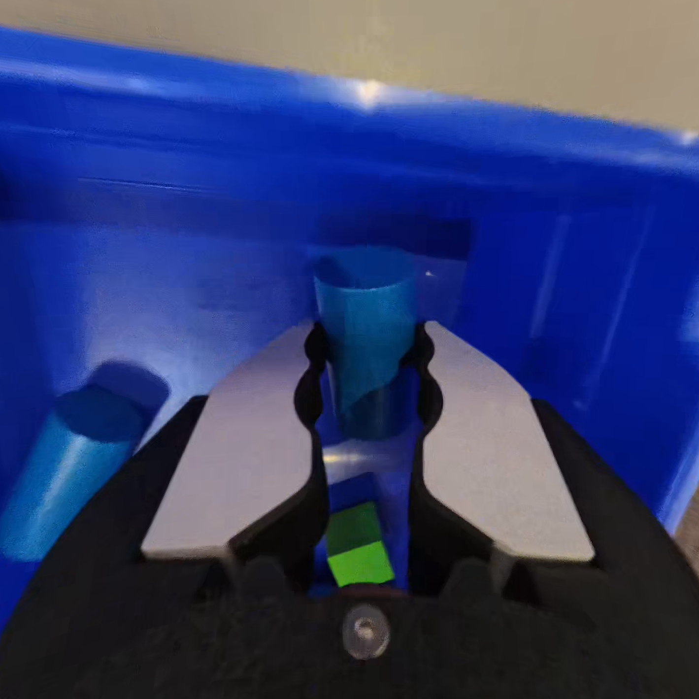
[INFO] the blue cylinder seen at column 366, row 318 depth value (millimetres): 111
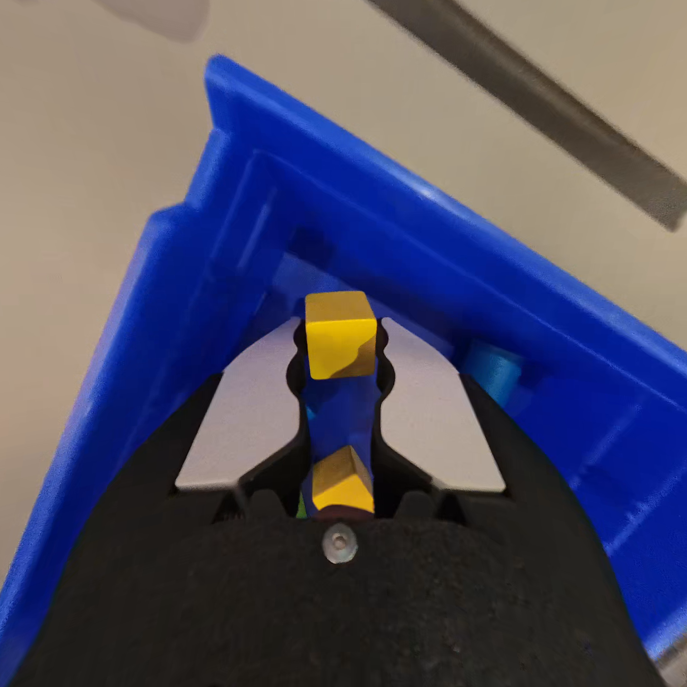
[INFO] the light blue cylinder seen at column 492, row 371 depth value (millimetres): 155
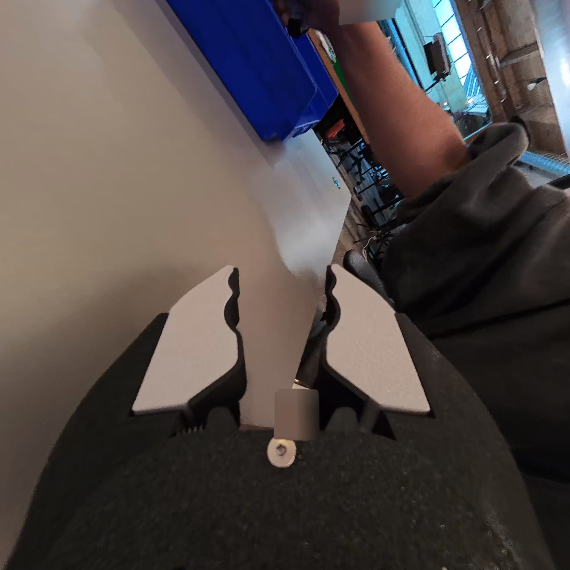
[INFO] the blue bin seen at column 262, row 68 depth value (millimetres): 308
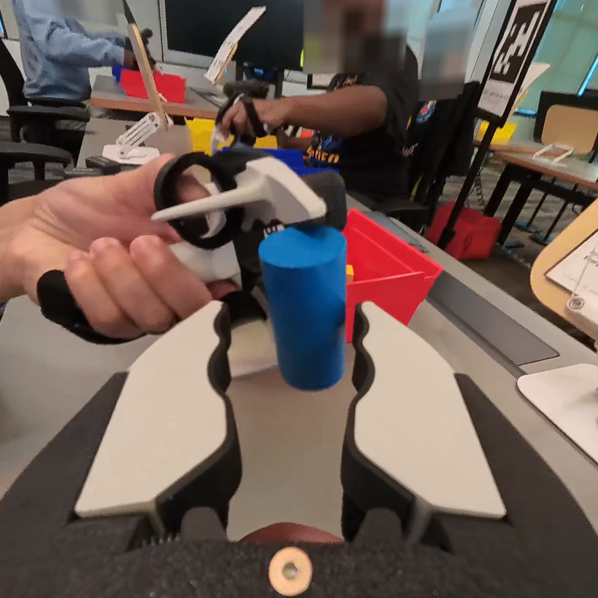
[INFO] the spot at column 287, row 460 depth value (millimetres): 293
